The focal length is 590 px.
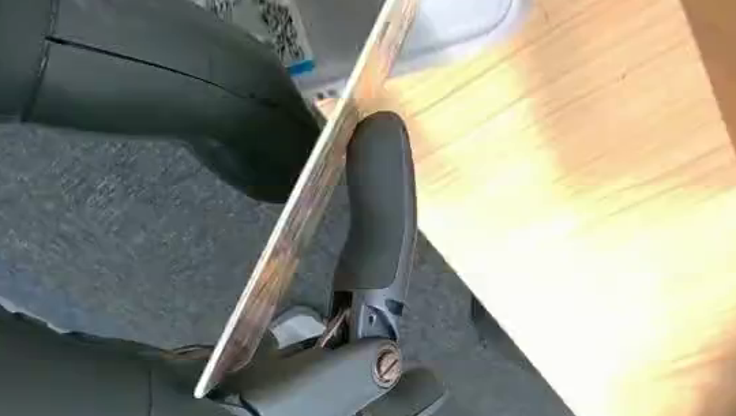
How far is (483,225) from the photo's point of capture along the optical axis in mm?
224

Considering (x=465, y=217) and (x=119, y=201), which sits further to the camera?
(x=119, y=201)

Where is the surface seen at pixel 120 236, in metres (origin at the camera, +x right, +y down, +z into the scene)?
(-0.509, 0.059, 1.175)

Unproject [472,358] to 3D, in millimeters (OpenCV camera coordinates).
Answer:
(274, 401, 1578)

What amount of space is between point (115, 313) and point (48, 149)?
1.512ft

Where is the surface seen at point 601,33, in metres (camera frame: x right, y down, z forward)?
(0.068, -0.051, 0.179)

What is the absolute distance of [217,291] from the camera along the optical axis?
131.4cm

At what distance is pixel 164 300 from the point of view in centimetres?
131.3

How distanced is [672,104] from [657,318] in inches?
4.64

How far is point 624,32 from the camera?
7.07 inches

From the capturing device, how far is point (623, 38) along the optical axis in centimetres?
18.1

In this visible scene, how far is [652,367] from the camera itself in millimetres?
301

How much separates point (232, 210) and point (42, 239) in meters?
0.399

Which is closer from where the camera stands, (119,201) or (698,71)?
(698,71)

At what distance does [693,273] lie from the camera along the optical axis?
0.842 ft

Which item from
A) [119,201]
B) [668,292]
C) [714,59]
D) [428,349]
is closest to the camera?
[714,59]

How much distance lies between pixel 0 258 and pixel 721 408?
1.285 metres

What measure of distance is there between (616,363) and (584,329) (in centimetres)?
3.9

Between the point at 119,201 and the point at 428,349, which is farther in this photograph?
the point at 428,349

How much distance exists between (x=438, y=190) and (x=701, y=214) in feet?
0.346

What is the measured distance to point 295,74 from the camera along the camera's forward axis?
5.68 inches

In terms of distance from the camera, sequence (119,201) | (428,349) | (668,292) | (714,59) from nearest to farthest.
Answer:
(714,59) → (668,292) → (119,201) → (428,349)

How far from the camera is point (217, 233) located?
120.1cm
